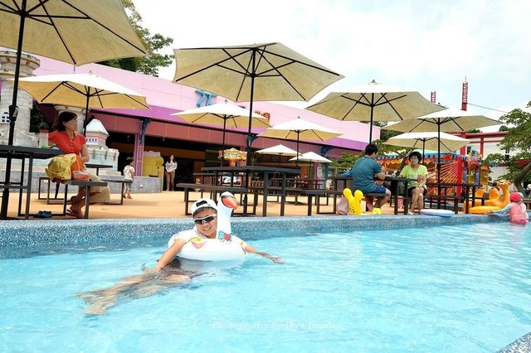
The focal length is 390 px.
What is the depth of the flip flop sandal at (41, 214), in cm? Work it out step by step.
Endpoints: (33, 214), (52, 214)
True span ≈ 22.3 cm
Span in the image = 52 - 33 = 19 px
Depth = focal length * true span / span in the image = 390 * 22.3 / 19 = 457.7 cm
